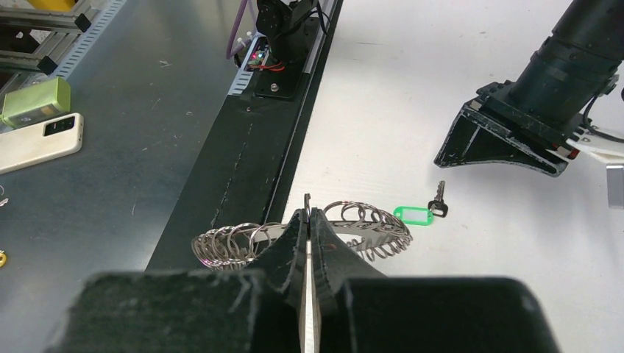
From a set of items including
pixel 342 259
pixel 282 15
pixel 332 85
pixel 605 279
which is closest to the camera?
pixel 342 259

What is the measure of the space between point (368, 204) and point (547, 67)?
0.24 meters

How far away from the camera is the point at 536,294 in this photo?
348 mm

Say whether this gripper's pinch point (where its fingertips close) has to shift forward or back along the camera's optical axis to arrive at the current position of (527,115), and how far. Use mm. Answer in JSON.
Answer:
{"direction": "forward", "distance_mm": 123}

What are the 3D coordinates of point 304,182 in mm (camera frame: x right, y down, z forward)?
(-11, 4, 442)

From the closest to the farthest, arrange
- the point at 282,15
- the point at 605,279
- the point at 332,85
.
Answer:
1. the point at 605,279
2. the point at 282,15
3. the point at 332,85

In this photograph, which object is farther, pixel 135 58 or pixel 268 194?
pixel 135 58

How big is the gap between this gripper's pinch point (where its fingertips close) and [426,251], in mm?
280

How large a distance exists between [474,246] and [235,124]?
37.8 centimetres

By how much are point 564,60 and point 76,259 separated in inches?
23.04

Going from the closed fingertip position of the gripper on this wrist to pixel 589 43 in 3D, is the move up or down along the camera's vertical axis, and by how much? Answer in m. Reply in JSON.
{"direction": "up", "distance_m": 0.120}

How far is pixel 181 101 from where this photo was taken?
541mm

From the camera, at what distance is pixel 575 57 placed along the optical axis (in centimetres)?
24.1

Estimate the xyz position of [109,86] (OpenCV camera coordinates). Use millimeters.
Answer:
(-373, -171, 577)

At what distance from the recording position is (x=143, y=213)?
17.65 inches

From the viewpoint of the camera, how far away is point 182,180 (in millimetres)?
466

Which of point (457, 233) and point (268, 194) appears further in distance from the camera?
point (268, 194)

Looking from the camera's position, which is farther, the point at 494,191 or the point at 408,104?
the point at 408,104

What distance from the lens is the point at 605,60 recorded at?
0.24m

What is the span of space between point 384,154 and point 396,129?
48 millimetres

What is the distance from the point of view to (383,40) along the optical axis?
0.56 m

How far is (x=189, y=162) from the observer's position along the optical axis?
1.576 ft

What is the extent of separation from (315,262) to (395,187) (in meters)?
0.35

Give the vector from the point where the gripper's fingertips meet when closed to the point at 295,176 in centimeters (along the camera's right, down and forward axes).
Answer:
(-2.3, -2.1, 29.8)

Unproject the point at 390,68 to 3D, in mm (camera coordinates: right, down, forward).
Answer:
(129, -185, 525)

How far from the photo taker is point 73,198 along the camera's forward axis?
474 millimetres

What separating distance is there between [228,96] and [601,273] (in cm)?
55.3
